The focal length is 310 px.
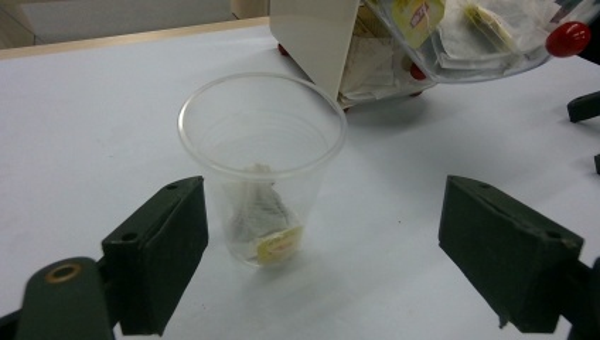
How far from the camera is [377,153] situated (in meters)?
0.259

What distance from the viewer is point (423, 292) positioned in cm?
18.1

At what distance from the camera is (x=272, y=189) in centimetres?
12.5

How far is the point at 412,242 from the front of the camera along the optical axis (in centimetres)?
20.4

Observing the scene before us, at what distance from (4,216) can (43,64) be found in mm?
191

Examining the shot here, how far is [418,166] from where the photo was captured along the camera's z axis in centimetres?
25.3

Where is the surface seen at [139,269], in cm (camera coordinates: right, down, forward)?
(-3.3, 2.1, 6.3)

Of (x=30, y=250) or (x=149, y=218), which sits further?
(x=30, y=250)

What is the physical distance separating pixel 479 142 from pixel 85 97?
1.185 ft

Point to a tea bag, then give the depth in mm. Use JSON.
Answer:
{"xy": [265, 225], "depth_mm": 154}

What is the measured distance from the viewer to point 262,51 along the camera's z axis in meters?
0.362

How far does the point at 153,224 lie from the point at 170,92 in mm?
255

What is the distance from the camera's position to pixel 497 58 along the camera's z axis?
16.8cm

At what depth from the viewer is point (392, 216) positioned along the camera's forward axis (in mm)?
217

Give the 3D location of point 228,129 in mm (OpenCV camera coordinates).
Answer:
(-37, -21, 157)

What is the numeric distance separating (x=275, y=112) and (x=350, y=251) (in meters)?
0.099

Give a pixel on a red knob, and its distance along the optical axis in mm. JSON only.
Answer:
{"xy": [568, 38], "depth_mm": 156}

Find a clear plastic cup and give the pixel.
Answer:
(262,152)

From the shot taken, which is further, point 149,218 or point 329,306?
point 329,306

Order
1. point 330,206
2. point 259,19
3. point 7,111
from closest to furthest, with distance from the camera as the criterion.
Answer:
point 330,206, point 7,111, point 259,19
